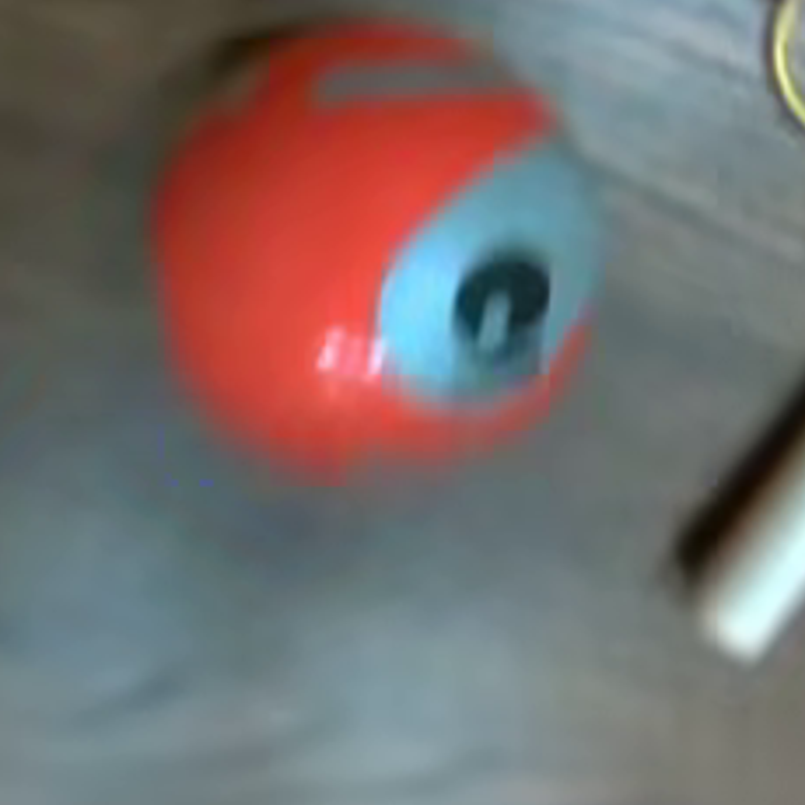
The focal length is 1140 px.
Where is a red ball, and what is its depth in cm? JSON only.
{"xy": [376, 218], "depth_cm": 12.3}
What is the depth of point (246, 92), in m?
0.13
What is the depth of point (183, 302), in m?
0.14
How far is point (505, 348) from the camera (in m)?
0.13
